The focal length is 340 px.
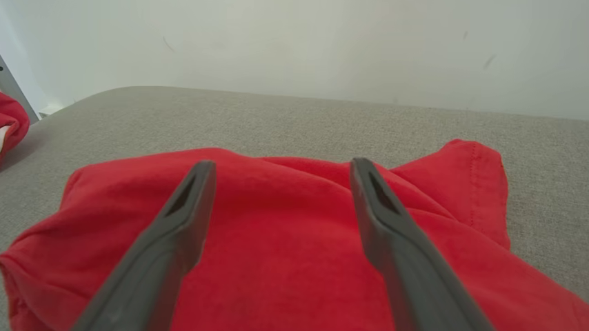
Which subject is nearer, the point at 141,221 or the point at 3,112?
the point at 141,221

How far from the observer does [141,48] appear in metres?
0.67

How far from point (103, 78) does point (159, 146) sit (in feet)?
1.94

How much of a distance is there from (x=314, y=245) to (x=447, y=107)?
39.2 cm

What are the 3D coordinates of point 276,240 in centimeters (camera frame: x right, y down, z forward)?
(-0.7, 3.2, 14.7)

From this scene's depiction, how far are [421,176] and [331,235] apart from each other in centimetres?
8.0

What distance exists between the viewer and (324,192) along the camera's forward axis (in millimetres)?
157

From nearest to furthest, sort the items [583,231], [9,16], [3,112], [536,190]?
[583,231] < [536,190] < [3,112] < [9,16]

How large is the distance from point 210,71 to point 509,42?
1.550 ft

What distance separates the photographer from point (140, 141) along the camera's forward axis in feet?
1.10

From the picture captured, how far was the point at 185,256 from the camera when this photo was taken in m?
0.08

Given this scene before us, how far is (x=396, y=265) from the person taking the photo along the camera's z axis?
7.6 cm

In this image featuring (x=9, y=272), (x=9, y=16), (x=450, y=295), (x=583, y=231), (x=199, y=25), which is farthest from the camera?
(x=9, y=16)

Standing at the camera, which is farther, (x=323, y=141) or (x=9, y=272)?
(x=323, y=141)

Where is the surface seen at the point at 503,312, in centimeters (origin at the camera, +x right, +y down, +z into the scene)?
(7.6, 5.3, 12.6)

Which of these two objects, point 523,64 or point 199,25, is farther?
point 199,25

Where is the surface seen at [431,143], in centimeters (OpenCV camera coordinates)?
(11.0, -1.8, 27.0)

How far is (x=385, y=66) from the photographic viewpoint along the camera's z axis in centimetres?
46.7

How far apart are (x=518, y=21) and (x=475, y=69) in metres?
0.07

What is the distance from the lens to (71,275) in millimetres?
125

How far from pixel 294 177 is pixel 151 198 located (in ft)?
0.20

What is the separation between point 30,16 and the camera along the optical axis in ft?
2.54

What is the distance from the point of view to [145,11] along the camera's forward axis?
0.61 metres
